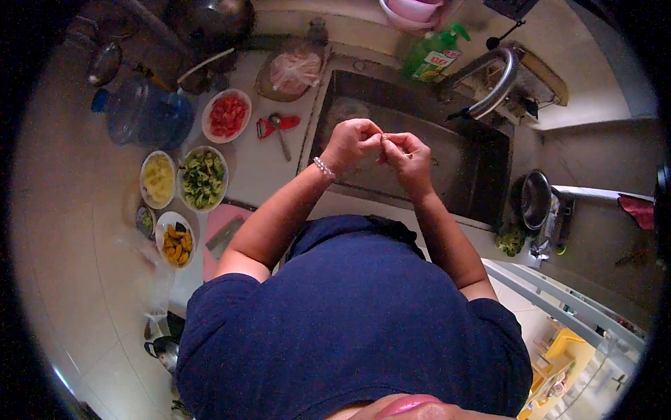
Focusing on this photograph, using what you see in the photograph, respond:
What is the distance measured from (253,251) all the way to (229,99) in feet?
1.648

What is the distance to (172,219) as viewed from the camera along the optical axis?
0.555 m

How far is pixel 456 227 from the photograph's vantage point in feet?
1.094

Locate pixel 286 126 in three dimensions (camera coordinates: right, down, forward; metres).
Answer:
(-0.154, -0.246, 0.561)

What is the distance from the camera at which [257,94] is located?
52.1 centimetres

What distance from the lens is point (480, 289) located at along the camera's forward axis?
0.923ft

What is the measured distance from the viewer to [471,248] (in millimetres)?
326

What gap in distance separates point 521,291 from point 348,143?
49.14 inches

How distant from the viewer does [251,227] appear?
0.305 metres

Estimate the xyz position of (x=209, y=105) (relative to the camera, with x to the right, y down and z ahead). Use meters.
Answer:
(-0.414, -0.339, 0.522)

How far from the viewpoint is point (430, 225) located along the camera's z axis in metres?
0.340

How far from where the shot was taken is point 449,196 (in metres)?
0.835

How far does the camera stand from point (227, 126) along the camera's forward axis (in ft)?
1.770

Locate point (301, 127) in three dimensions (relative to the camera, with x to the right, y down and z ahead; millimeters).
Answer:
(-115, -243, 567)
